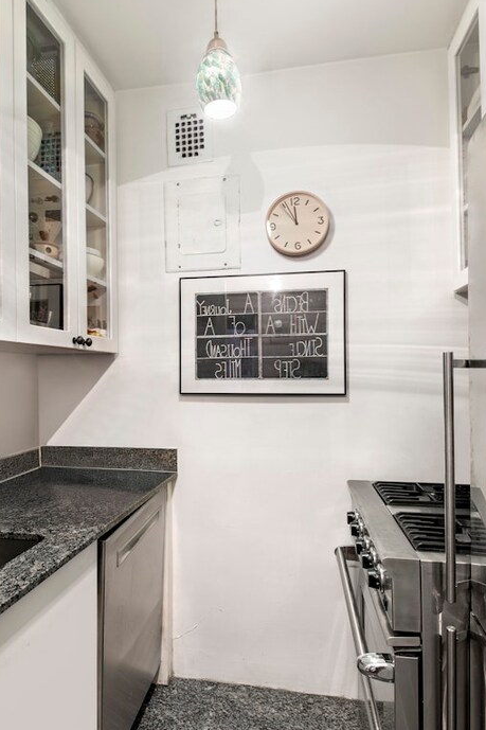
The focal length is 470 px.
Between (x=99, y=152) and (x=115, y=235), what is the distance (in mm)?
344

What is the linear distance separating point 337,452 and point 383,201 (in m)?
1.03

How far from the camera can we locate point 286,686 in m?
1.94

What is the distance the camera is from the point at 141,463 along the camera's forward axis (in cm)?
205

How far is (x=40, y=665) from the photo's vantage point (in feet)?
3.40

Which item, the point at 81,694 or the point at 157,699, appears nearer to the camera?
the point at 81,694

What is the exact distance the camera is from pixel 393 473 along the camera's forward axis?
6.24ft

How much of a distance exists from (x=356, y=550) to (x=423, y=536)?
419 mm

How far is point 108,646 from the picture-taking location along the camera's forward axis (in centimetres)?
137

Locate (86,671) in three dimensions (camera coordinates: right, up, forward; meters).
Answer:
(-0.42, -0.82, 1.25)

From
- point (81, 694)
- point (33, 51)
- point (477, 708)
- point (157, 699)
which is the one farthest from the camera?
point (157, 699)

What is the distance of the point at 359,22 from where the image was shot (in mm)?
1725

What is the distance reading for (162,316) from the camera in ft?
6.72

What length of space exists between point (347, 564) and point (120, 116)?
2090mm

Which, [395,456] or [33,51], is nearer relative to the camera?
[33,51]

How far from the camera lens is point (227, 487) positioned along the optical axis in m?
2.00

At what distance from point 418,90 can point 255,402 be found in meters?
1.41

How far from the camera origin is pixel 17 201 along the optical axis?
134 centimetres

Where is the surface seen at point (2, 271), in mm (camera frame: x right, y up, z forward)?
(-674, 261, 1274)

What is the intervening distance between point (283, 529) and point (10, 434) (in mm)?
1202

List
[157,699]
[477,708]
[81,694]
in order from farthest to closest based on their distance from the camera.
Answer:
[157,699]
[81,694]
[477,708]

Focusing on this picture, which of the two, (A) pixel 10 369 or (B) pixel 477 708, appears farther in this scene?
(A) pixel 10 369

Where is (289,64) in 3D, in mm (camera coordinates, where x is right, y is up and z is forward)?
(189, 1245, 1941)
